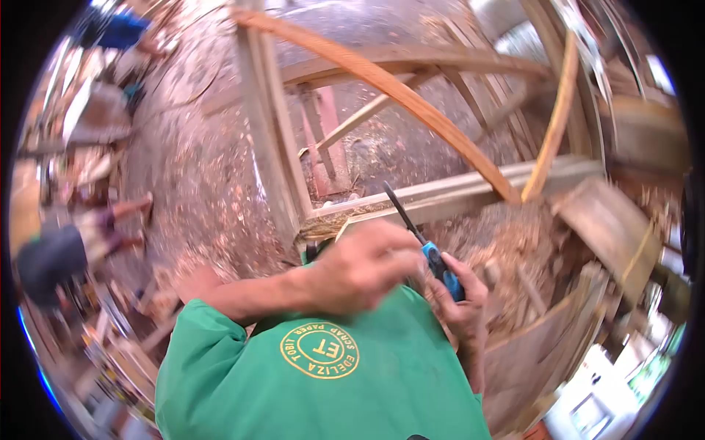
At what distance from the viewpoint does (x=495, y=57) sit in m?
0.41

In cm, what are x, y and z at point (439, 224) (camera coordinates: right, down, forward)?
(56.4, 0.0, 142.6)

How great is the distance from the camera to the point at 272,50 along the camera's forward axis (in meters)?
0.35

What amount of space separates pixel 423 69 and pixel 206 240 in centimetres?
162.5

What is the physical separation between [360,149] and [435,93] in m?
0.64

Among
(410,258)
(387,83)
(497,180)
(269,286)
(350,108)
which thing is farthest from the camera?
(350,108)

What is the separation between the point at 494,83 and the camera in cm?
115.4

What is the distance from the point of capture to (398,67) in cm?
48.9

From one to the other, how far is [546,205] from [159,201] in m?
3.11

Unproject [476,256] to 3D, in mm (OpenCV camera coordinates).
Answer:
(872, 226, 1445)

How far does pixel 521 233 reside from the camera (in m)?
1.42

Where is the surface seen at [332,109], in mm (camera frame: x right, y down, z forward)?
(-128, -678, 1194)

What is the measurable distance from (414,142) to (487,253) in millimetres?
955

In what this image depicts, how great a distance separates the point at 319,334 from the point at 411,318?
0.16 m

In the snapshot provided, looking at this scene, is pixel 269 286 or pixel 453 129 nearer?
pixel 269 286

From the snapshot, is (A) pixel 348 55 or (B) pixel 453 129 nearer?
(A) pixel 348 55

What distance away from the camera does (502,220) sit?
1403mm

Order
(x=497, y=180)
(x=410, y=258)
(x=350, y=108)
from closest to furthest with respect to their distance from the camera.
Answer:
1. (x=410, y=258)
2. (x=497, y=180)
3. (x=350, y=108)

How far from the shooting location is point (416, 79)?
547 millimetres

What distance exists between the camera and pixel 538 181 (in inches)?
13.77

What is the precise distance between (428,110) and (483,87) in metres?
1.00

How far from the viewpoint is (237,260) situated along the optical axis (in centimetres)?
143.6

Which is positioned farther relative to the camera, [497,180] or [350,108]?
[350,108]
